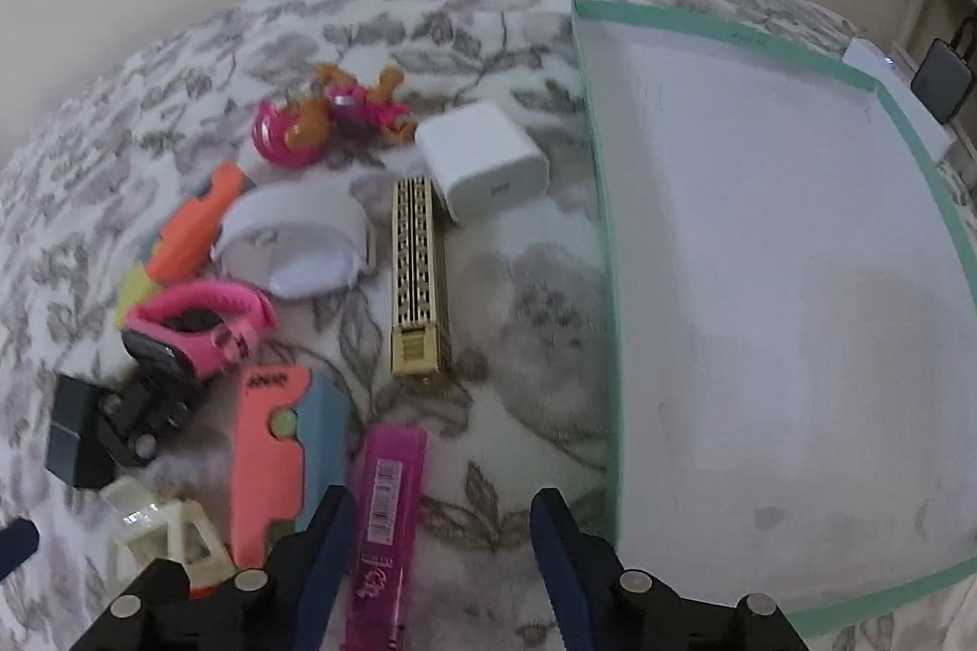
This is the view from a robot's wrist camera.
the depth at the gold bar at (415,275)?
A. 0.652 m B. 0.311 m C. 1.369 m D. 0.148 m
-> D. 0.148 m
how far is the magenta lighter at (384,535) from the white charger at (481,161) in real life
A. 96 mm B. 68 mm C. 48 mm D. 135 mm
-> D. 135 mm
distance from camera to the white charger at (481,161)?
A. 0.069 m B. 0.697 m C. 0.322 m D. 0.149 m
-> D. 0.149 m
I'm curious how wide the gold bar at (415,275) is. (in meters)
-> 0.018 m
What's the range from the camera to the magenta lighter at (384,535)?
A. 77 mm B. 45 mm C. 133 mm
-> C. 133 mm
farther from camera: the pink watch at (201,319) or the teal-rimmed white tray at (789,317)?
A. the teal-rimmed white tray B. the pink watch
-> B. the pink watch
